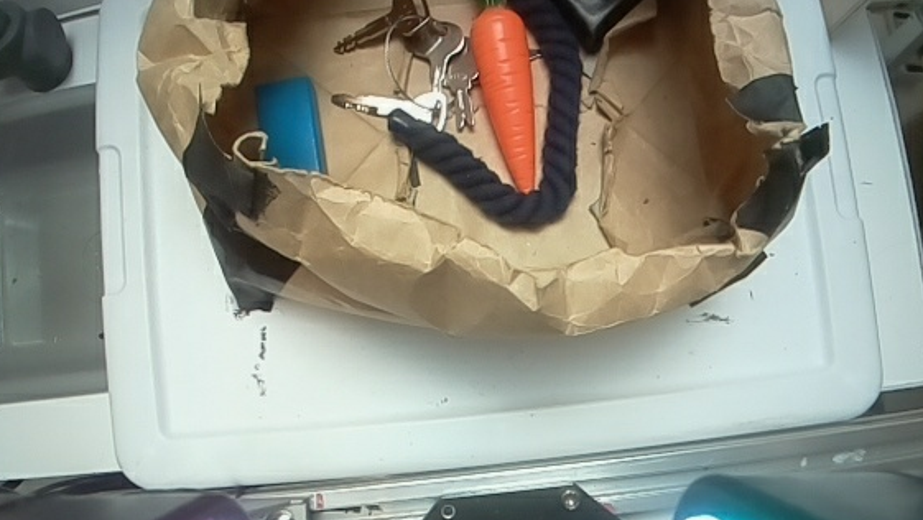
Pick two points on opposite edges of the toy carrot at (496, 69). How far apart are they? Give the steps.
True span ≈ 2.6 cm
Edges: (477, 72), (530, 65)
Span in the image = √((530 − 477)² + (72 − 65)²) = 53 px
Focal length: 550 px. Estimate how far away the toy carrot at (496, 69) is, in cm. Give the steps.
Distance from the camera = focal length × true span ÷ span in the image = 550 × 2.6 ÷ 53 = 27.0 cm
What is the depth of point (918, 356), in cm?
28.4
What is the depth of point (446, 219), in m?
0.286
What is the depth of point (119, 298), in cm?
28.9
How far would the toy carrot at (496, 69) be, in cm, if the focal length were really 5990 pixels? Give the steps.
Distance from the camera = focal length × true span ÷ span in the image = 5990 × 2.6 ÷ 53 = 293.8 cm
